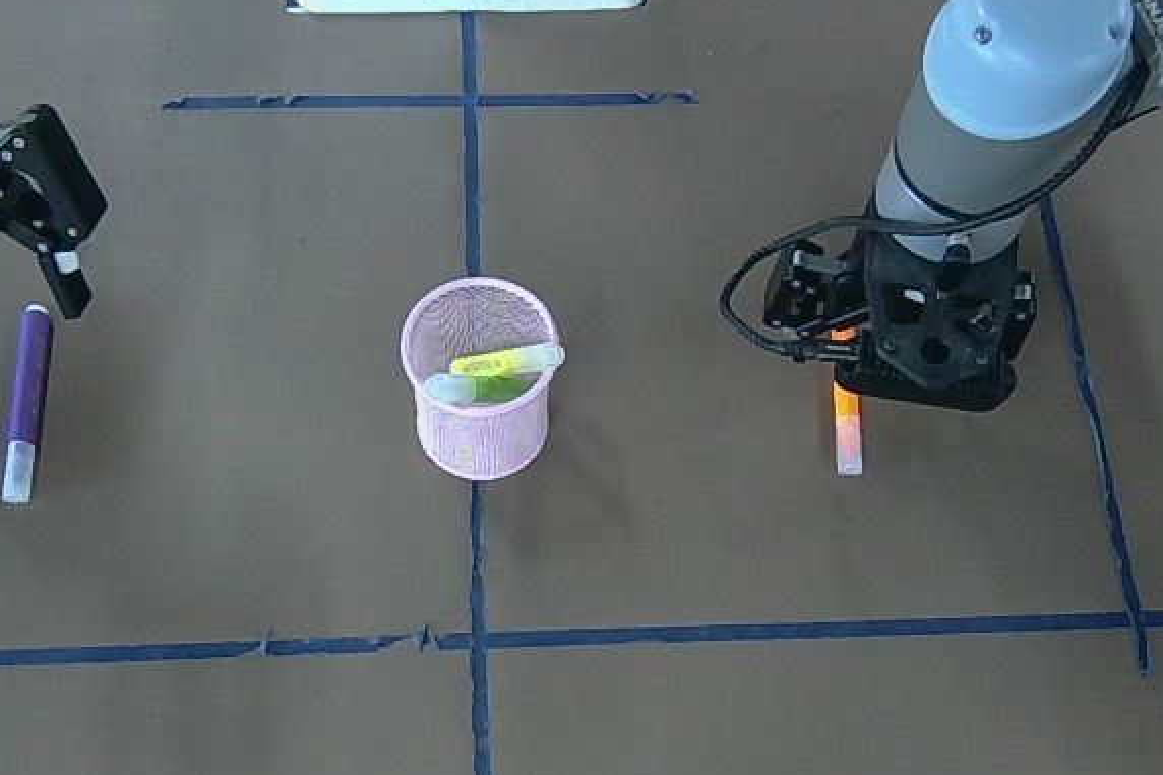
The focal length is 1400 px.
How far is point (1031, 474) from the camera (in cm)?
89.1
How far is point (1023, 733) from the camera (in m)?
0.824
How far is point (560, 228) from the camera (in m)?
0.958
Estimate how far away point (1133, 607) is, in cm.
86.1
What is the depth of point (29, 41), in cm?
100.4
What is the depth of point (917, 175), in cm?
65.3
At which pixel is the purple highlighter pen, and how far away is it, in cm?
(31, 377), 88.1 cm
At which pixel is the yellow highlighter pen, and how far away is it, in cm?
(491, 363), 84.1 cm
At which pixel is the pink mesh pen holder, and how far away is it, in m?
(454, 320), 0.857 m
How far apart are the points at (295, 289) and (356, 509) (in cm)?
16.1
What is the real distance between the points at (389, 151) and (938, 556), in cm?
46.0
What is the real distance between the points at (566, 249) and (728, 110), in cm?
16.6
